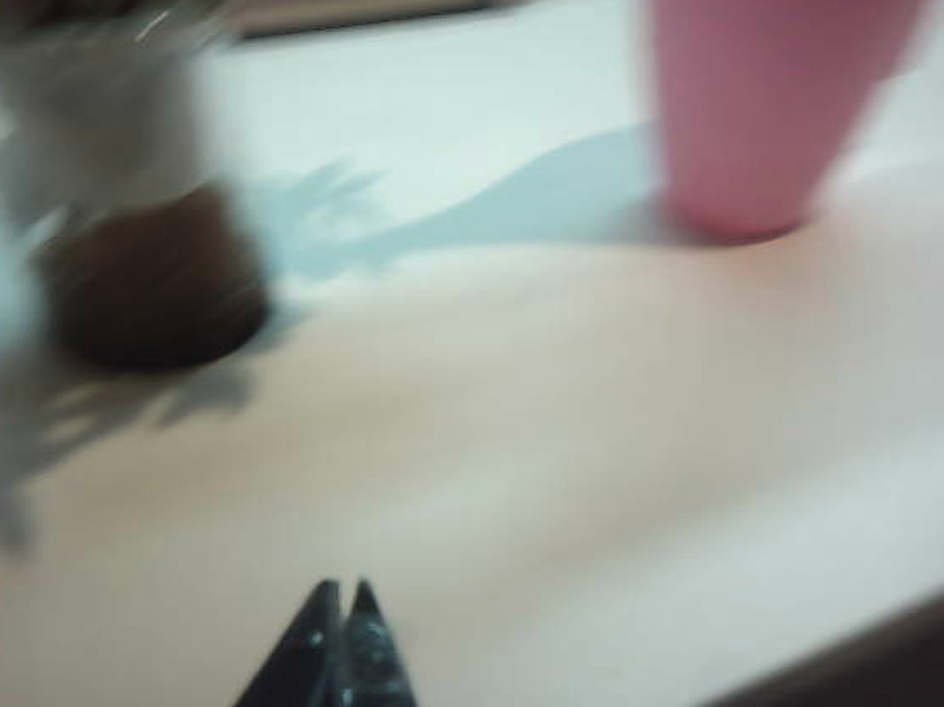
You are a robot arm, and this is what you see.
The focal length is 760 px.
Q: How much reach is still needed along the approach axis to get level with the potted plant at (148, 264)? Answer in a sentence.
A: Along the gripper's pointing direction, the potted plant at (148, 264) lies ahead of the fingertips by 19.3cm.
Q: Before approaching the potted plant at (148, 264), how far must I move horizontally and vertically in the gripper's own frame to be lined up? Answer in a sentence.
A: In gripper coordinates, pointing the fingers straight at the potted plant at (148, 264) calls for a shift of 9.5cm to the left and 4.6cm down.
